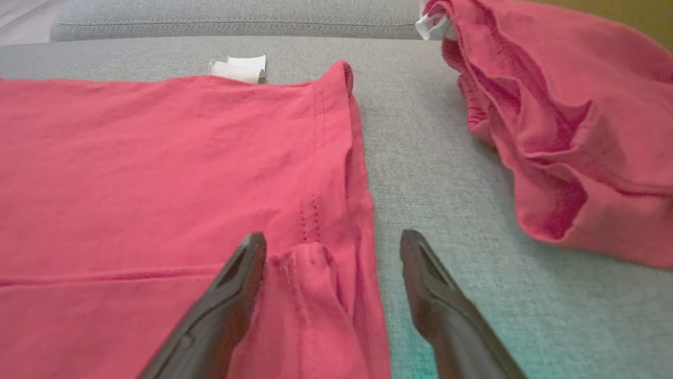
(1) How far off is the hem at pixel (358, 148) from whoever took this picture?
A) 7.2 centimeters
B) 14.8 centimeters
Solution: B)
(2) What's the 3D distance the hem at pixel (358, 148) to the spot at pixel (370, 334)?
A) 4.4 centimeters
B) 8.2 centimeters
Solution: B)
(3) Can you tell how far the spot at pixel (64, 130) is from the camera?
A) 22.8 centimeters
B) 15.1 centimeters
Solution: B)
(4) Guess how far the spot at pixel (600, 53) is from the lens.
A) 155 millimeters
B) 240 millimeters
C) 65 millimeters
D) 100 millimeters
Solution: A)
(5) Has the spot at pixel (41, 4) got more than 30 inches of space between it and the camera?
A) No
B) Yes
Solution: B)
